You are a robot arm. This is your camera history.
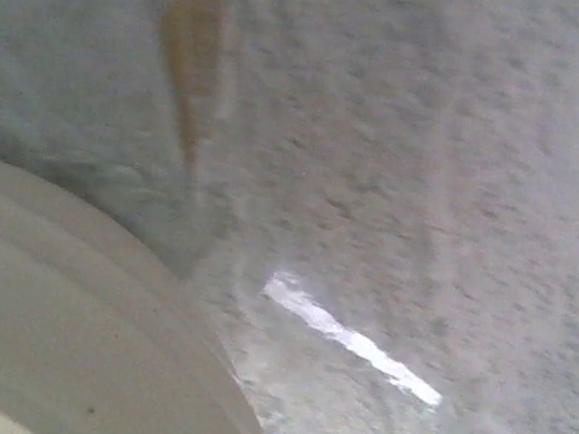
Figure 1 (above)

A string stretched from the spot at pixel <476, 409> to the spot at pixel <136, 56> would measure 10 centimetres.
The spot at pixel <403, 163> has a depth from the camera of 10 centimetres.
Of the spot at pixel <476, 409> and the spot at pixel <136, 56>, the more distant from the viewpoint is the spot at pixel <476, 409>.
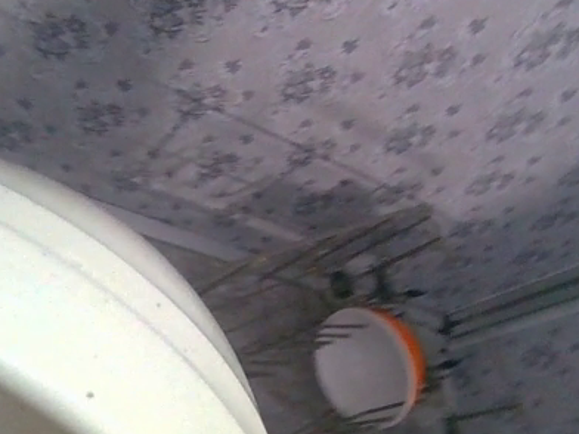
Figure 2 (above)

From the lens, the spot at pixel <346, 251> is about 69 centimetres away.
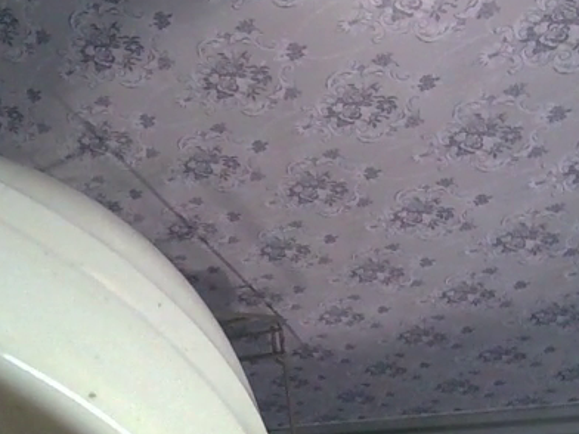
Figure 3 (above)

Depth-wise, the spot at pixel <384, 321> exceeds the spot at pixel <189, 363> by 53 centimetres.
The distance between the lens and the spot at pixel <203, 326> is 8 centimetres.
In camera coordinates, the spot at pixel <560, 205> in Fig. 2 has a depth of 62 centimetres.
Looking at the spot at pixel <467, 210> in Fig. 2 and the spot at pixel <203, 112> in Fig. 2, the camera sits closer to the spot at pixel <203, 112> in Fig. 2.
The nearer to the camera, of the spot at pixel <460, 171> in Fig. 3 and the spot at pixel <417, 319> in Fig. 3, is the spot at pixel <460, 171> in Fig. 3.
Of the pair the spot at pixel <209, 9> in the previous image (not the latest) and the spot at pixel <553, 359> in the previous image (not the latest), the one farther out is the spot at pixel <553, 359> in the previous image (not the latest).
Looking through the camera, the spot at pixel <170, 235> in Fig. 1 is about 11 centimetres away.
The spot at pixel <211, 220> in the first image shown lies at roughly 11 centimetres from the camera.
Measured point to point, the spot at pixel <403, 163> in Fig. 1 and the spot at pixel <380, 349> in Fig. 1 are 4 centimetres apart.
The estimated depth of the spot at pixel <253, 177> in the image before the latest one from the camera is 56 centimetres.
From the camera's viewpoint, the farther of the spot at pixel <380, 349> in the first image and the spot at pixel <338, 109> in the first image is the spot at pixel <380, 349> in the first image.
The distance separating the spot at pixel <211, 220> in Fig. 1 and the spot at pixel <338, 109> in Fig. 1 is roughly 3 centimetres.
